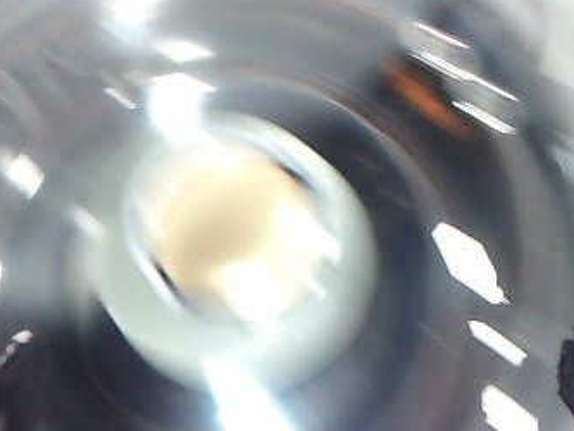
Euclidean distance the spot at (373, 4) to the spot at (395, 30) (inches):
0.5
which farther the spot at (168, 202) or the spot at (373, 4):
spot at (373, 4)
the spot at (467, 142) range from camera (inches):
10.7
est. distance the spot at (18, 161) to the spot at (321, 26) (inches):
4.6
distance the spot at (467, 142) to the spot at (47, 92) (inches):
5.7
